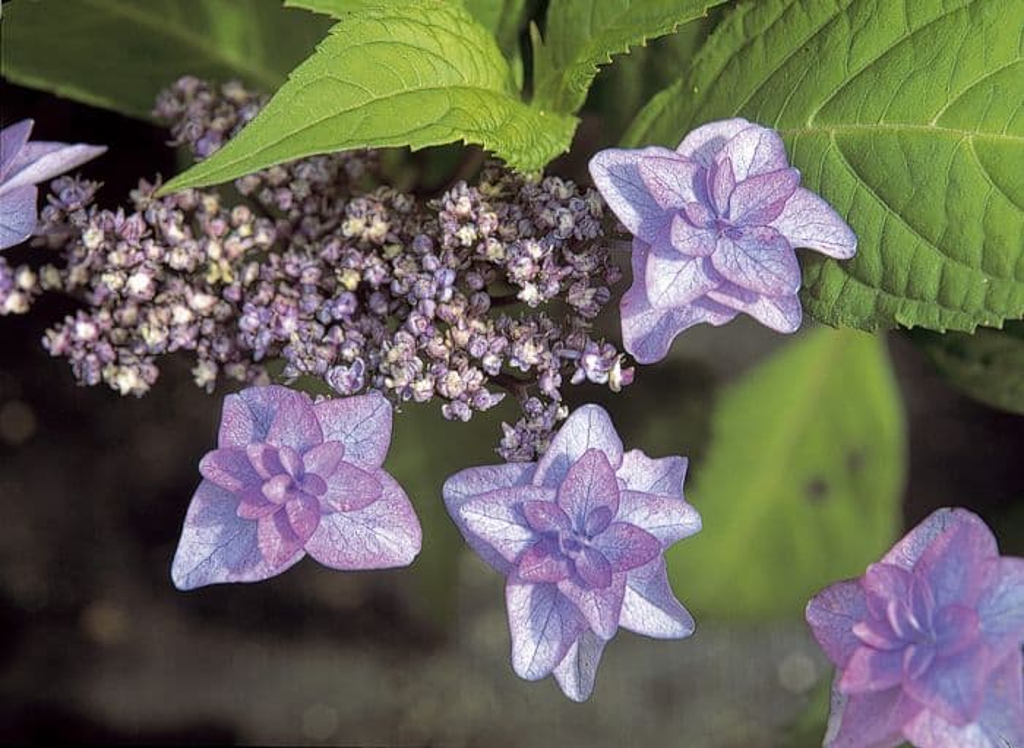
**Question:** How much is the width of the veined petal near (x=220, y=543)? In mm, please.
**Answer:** 14 millimeters

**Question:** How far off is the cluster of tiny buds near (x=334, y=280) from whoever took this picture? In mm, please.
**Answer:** 299 millimeters

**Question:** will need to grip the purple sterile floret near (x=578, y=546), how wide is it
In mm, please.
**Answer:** 40 millimeters

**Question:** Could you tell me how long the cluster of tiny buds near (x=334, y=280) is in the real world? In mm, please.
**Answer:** 91 millimeters

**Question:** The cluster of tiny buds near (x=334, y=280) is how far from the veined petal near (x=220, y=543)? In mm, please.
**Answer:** 45 millimeters

